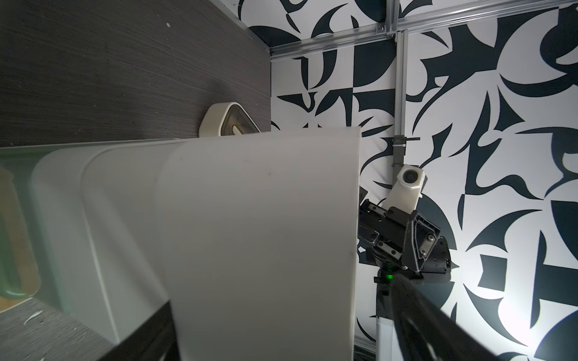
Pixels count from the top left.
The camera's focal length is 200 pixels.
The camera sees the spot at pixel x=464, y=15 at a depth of 575 millimeters.
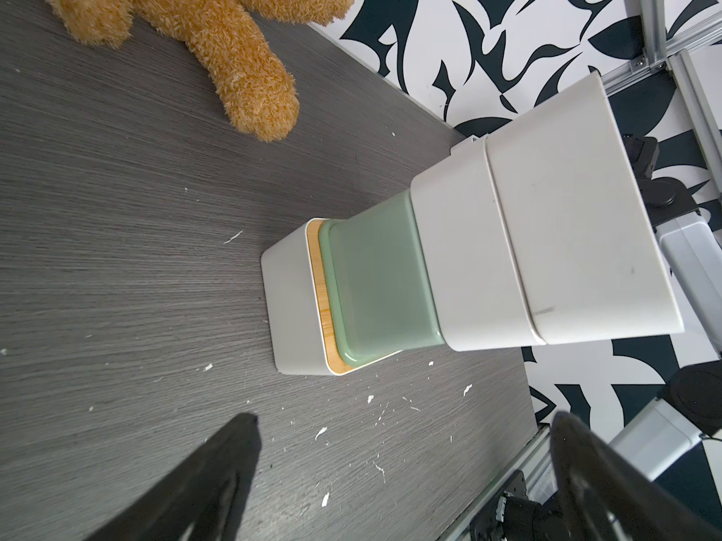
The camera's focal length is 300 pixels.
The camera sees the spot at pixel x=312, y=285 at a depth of 262 millimeters.
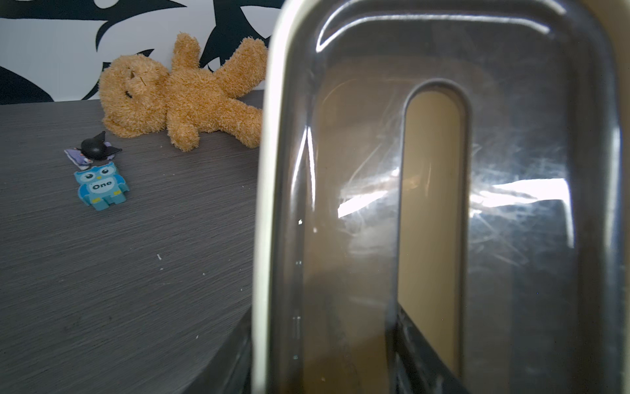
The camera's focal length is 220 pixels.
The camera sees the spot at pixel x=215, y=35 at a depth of 509 millimeters.
